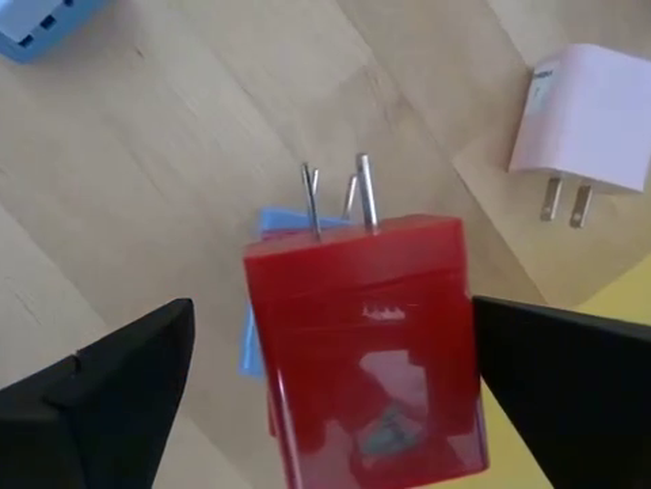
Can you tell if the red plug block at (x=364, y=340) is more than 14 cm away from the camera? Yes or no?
No.

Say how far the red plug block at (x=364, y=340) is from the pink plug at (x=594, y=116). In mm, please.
122 mm

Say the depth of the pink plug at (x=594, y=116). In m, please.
About 0.154 m.

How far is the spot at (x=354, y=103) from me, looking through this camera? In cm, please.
It's roughly 16.5 cm from the lens.

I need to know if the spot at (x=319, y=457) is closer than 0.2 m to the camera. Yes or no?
Yes.

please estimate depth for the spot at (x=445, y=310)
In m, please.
Estimated at 0.091 m.

